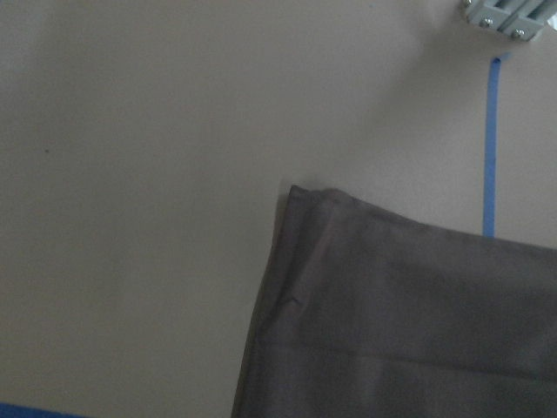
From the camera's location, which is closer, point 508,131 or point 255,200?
point 255,200

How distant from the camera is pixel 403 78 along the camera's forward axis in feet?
1.120

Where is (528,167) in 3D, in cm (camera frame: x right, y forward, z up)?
(21.0, 34.0, 3.7)

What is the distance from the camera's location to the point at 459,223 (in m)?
0.311

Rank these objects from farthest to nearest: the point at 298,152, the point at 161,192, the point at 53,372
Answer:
the point at 298,152
the point at 161,192
the point at 53,372

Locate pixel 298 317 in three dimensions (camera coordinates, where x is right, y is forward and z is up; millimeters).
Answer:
(13, 264, -69)

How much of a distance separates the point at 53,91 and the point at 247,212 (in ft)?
0.518

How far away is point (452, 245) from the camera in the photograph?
0.995ft

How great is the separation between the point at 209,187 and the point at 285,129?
0.243 feet

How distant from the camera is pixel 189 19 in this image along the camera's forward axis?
0.318 metres

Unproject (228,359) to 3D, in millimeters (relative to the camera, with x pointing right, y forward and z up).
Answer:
(-31, 250, -91)

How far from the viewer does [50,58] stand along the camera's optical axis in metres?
0.286

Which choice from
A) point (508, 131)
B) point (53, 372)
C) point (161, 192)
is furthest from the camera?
point (508, 131)

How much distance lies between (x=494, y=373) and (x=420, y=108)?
0.208 meters

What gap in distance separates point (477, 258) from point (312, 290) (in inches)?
5.21

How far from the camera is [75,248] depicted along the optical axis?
0.829 ft

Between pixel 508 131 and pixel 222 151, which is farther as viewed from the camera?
pixel 508 131

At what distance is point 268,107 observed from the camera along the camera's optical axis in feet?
1.011

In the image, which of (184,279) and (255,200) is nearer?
(184,279)

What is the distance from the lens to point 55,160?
0.872 feet

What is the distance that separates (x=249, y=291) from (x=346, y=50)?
21.4 centimetres

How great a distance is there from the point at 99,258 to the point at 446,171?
0.263 m

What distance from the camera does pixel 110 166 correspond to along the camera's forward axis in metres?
0.272
